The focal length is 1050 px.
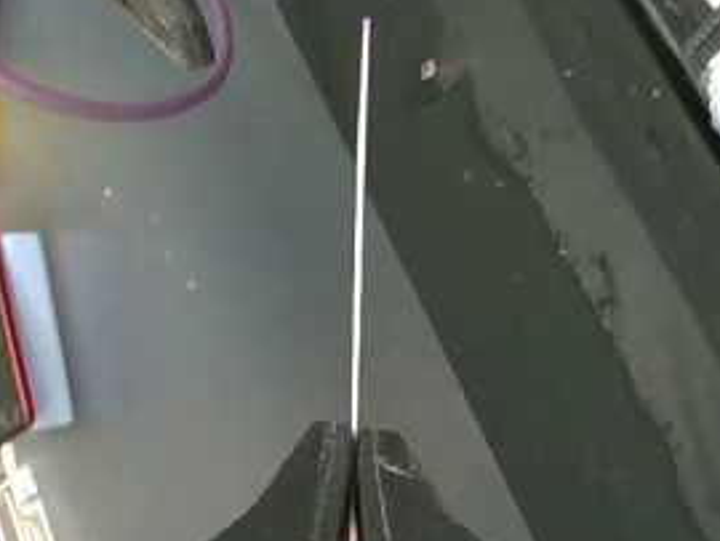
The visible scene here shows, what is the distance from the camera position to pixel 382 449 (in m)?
0.128

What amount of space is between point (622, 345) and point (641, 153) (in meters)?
0.063

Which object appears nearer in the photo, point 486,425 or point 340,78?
point 486,425

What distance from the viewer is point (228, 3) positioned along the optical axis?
0.496m

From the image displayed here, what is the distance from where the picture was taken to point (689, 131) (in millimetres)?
328

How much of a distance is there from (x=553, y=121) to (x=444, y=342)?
97 mm

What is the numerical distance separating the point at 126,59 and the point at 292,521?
0.496m

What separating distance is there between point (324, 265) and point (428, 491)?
13.61 inches

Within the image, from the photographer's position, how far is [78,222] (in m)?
0.618

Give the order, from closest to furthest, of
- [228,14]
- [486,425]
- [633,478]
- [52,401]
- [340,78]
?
[633,478], [486,425], [340,78], [228,14], [52,401]

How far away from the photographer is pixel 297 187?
46.8 centimetres

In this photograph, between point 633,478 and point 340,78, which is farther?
point 340,78

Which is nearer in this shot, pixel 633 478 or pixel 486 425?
pixel 633 478

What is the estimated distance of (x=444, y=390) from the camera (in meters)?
0.409

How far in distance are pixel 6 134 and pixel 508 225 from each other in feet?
1.373

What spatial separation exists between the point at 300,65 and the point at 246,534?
381 mm

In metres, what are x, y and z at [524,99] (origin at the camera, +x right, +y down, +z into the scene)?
(0.058, -0.060, 0.373)

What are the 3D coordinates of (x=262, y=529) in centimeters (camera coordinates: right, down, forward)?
(-0.9, 2.5, 9.9)

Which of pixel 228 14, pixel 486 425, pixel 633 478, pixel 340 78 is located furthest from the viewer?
pixel 228 14

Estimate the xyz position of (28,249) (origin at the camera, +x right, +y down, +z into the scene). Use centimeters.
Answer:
(-20.2, -1.3, 64.1)

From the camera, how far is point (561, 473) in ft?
1.210

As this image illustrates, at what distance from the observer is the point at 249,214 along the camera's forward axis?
0.494 m

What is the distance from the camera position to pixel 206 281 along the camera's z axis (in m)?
0.524
